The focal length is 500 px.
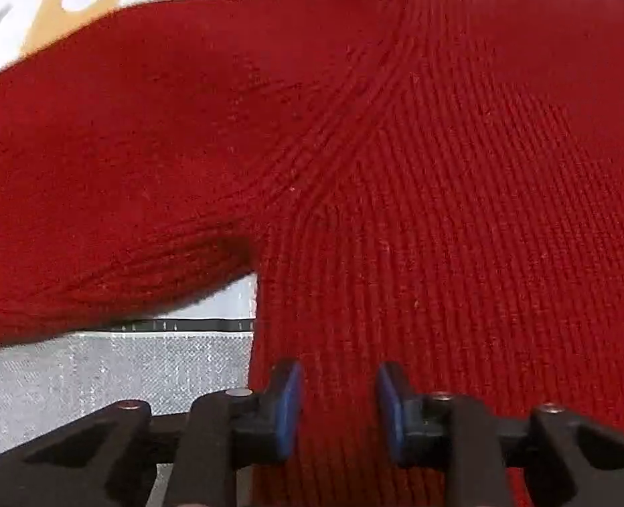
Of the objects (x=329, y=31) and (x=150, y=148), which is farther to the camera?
(x=329, y=31)

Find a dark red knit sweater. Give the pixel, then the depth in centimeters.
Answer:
(490, 180), 20.4 centimeters

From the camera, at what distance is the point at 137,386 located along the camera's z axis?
169 millimetres

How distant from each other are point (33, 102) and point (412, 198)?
18.6cm

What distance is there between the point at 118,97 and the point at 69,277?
0.298 ft

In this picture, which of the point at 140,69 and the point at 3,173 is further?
the point at 140,69

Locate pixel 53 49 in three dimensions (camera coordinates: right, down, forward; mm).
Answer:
(-141, -109, 227)

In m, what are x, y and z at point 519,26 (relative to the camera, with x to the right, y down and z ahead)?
(0.119, -0.133, 0.252)

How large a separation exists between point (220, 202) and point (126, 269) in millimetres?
44

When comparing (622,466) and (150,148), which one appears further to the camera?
(150,148)

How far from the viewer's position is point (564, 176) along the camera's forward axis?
208 mm

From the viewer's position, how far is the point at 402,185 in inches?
7.85

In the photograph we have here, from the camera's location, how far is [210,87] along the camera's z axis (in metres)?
0.22

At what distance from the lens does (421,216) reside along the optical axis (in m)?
0.19

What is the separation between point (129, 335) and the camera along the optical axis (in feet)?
0.58

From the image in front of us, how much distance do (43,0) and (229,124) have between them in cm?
18.8

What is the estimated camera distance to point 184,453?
0.08 meters

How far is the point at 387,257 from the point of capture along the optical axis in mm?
184
